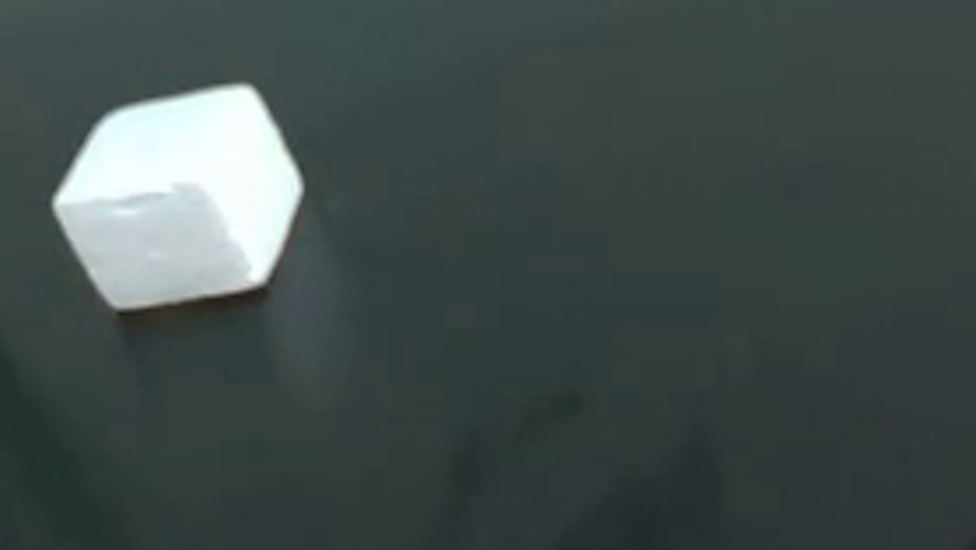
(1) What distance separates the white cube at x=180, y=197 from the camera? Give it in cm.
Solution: 37.9 centimeters.
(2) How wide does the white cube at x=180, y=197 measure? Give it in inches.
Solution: 1.8 inches.
